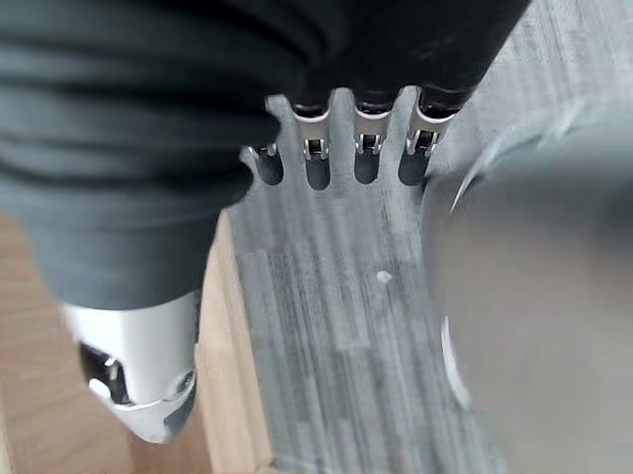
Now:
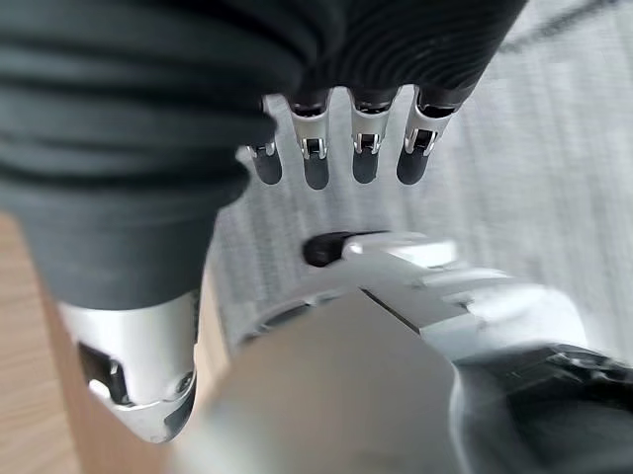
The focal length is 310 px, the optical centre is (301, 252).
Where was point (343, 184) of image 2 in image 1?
[332, 136]
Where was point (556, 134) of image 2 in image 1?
[533, 66]
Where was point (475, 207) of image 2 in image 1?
[455, 145]
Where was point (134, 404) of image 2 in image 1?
on the gripper
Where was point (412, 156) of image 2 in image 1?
on the gripper
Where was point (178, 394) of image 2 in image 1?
on the gripper
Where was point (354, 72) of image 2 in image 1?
on the gripper
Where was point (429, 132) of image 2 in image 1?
on the gripper
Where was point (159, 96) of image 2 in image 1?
on the gripper
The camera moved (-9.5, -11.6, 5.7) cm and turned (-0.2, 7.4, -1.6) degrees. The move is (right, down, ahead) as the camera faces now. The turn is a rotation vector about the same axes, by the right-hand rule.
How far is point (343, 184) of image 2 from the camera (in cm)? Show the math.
In image 1: (332, 136)
Lens distortion: small
Without the rotation = (332, 136) rotated by (0.2, -7.4, 1.6) degrees = (295, 136)
Parallax in x = 295 - 343 = -48 px
Pixels from centre = 295 - 301 = -6 px
Depth = (focal length · move right - pixels from centre · move ahead) / parallax = (310 · (-9.5) - (-6) · 5.7) / (-48) = (-2945 - (-34.2)) / (-48) = -2910.8 / (-48) = 60.6 cm
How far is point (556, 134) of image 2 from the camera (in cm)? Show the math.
In image 1: (533, 66)
Lens distortion: small
Without the rotation = (533, 66) rotated by (0.2, -7.4, 1.6) degrees = (481, 85)
Parallax in x = 481 - 556 = -75 px
Pixels from centre = 481 - 301 = 180 px
Depth = (focal length · move right - pixels from centre · move ahead) / parallax = (310 · (-9.5) - 180 · 5.7) / (-75) = (-2945 - 1026) / (-75) = -3971 / (-75) = 52.9 cm
